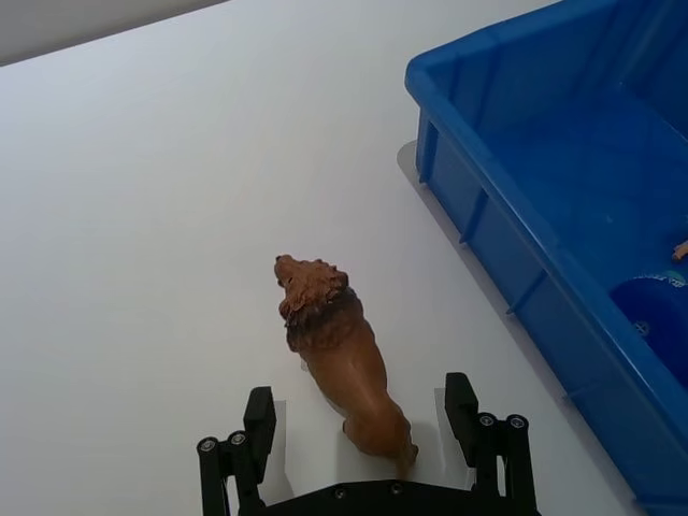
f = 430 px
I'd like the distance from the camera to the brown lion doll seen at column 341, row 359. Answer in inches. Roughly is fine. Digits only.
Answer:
6
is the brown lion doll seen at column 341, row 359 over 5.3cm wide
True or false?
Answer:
False
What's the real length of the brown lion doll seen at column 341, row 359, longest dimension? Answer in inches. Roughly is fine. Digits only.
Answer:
3
